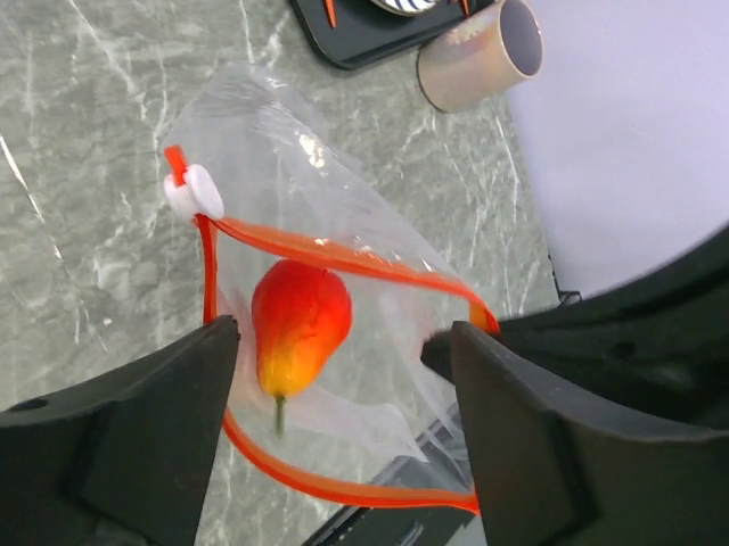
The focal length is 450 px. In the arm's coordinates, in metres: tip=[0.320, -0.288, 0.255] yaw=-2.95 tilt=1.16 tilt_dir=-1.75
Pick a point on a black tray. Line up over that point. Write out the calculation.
Black tray: at (365, 40)
Where the gripper would land: (270, 329)
Offset right in the image ≈ 0.184 m
Offset up in the image ≈ 0.312 m
Image right, in the arm's axes = (cos(yaw), sin(yaw)) = (cos(-2.95), sin(-2.95)) = (-0.982, -0.190)
Image up, in the arm's axes = (-sin(yaw), cos(yaw)) = (0.190, -0.982)
Move = offset right × image right + offset up × image up = 0.184 × (-0.982, -0.190) + 0.312 × (0.190, -0.982) = (-0.121, -0.341) m
Target = tip + move = (0.320, -0.288) + (-0.121, -0.341) = (0.199, -0.629) m
Length of the move = √((-0.121)² + (-0.341)²) = 0.362 m
Lined up before moving (within 0.02 m)? 0.362 ≥ 0.02, so no
